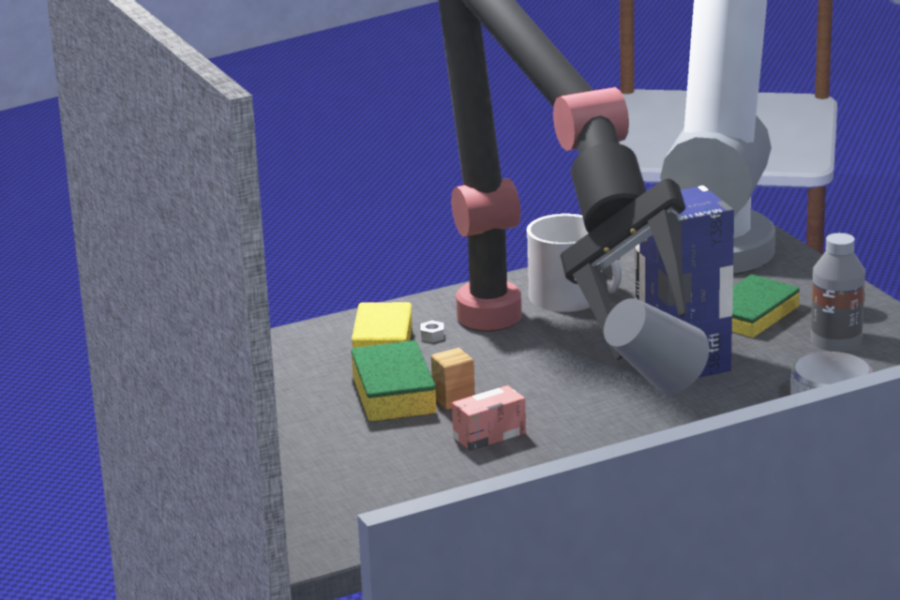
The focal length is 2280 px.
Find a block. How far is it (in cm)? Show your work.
Pixel: (453, 376)
Endpoints: (451, 350), (454, 401)
Apparent span = √((454 - 451)² + (401 - 350)²) = 51 px
True span ≈ 5.5 cm
Distance = focal length × true span / apparent span = 2280 × 5.5 / 51 = 245.9 cm
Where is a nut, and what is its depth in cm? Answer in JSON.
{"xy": [432, 332], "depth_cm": 255.9}
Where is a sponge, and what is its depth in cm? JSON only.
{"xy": [760, 304], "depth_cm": 256.8}
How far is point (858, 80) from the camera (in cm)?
583.9
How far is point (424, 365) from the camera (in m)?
2.439
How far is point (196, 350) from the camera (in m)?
2.142
